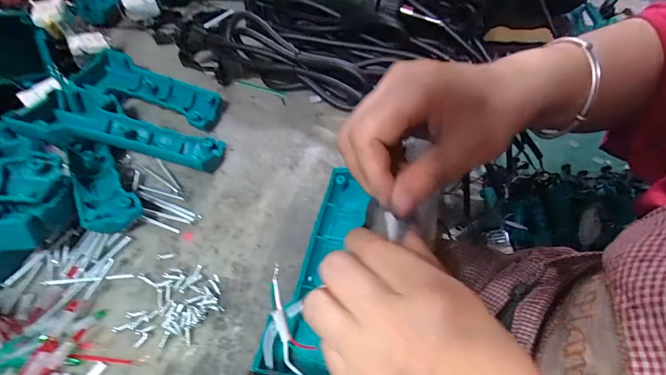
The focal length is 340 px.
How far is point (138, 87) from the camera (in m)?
0.355
